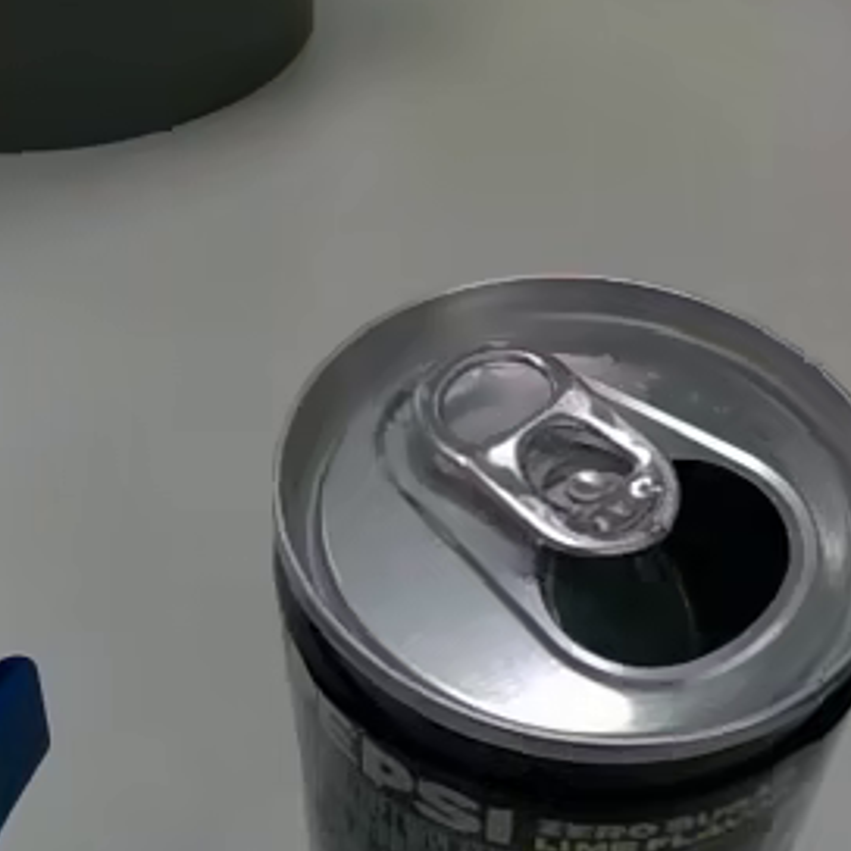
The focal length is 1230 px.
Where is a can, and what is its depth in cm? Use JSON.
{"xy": [567, 649], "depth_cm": 9.4}
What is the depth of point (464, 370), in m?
0.114
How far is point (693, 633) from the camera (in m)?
0.096
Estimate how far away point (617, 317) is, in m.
0.120
